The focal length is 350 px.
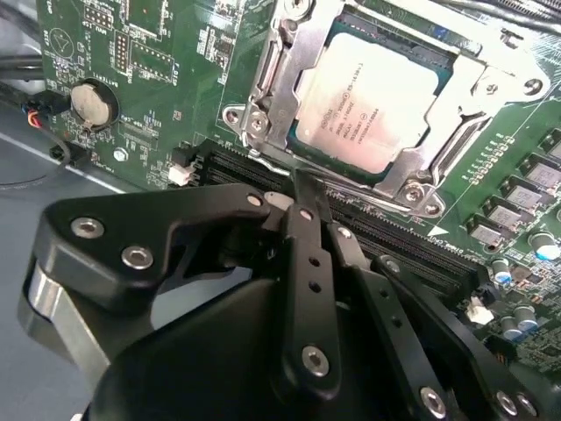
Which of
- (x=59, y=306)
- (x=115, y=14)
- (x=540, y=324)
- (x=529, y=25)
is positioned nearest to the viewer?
(x=59, y=306)

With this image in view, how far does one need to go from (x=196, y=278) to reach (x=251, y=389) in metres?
0.05

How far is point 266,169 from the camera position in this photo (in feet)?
0.52

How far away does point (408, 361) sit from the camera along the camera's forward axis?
0.241 ft

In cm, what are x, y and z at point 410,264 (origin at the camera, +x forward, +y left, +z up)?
(16.5, -6.3, -2.7)

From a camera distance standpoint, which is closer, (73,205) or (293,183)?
(73,205)

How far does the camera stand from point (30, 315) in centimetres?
7.7

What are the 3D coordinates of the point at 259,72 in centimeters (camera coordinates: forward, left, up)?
(13.2, 0.8, 5.2)

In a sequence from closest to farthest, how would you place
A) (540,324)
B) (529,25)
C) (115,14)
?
(529,25)
(115,14)
(540,324)

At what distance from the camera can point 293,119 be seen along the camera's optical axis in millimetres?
137

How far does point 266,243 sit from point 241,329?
0.148ft

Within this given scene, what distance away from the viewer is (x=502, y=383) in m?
0.09

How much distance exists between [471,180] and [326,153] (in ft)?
0.19

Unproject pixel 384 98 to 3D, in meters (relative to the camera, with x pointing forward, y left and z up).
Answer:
(0.122, -0.037, 0.039)

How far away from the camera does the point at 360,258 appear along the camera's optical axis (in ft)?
0.38

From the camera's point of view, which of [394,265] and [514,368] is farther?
[514,368]

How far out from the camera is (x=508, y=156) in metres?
0.13

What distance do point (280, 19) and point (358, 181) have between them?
6.9 centimetres

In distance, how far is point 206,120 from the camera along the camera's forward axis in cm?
15.6

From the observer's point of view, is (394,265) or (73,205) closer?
(73,205)

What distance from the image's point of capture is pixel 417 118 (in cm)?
12.4

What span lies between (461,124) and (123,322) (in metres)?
0.12

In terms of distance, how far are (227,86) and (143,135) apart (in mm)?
55
